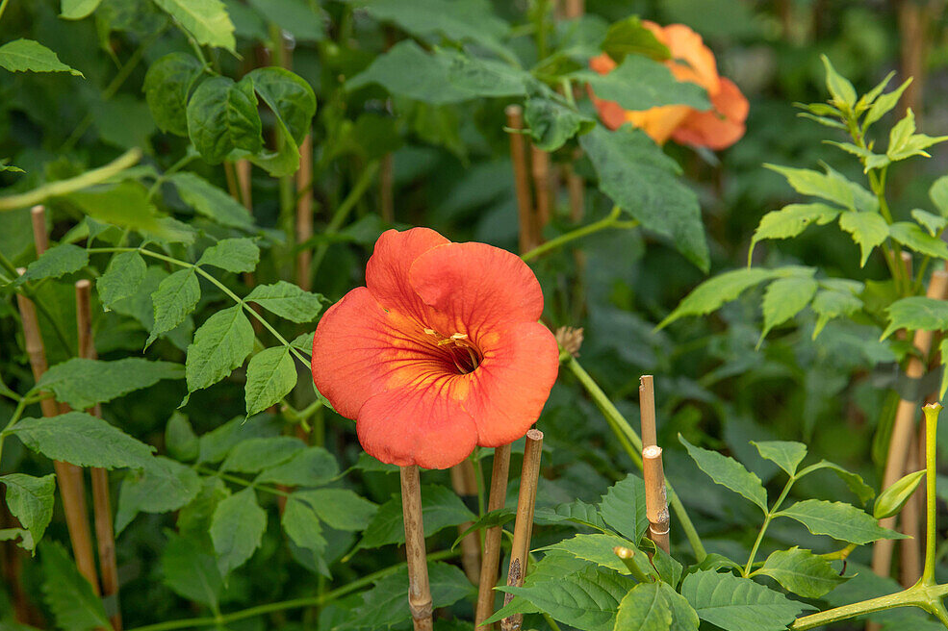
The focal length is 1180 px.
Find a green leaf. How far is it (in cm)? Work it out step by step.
Position in the image: (104, 379)
Edge pixels: (37, 387), (182, 369)
Span in pixels = sqrt((182 - 37)^2 + (387 - 369)^2) = 146 px
Physical span: about 4.6 cm
Depth = focal length * physical span / span in pixels = 1180 * 4.6 / 146 = 37.2 cm
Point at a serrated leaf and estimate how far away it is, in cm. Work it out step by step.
Position in the image: (648, 188)
Edge pixels: (594, 128), (709, 263)
Span in pixels = sqrt((709 - 594)^2 + (263 - 128)^2) = 177 px
Physical span: about 6.3 cm
Depth = focal length * physical span / span in pixels = 1180 * 6.3 / 177 = 42.0 cm
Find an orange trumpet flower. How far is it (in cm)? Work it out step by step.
Position in the image: (436, 350)
Edge pixels: (337, 410), (540, 290)
Span in pixels = sqrt((540 - 337)^2 + (410 - 290)^2) = 236 px
Physical span: about 6.3 cm
Depth = focal length * physical span / span in pixels = 1180 * 6.3 / 236 = 31.5 cm
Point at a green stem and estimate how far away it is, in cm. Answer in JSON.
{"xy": [268, 606], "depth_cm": 42.0}
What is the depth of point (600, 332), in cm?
56.5
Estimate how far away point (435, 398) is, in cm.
31.2
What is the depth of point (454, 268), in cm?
30.8
